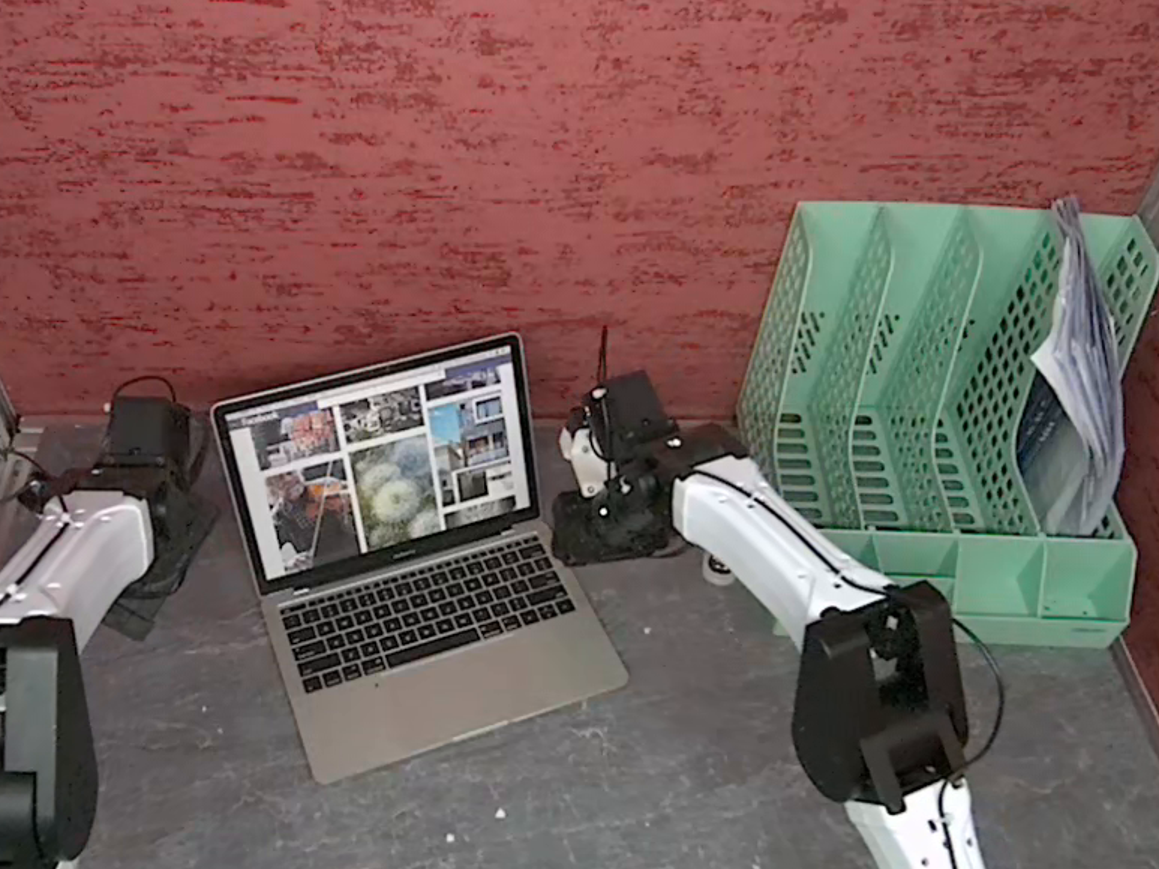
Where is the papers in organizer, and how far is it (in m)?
(1072, 427), 0.962 m
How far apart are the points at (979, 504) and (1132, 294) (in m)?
0.25
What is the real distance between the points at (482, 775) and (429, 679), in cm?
10.8
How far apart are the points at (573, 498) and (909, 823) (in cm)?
42.2
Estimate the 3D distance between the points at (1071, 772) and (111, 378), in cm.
104.4
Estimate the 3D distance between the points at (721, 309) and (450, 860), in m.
0.63
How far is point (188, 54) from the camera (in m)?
0.93
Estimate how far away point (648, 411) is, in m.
0.90
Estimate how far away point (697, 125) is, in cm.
98.6
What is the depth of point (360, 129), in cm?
98.8
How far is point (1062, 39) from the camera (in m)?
0.93
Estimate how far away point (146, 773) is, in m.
0.96
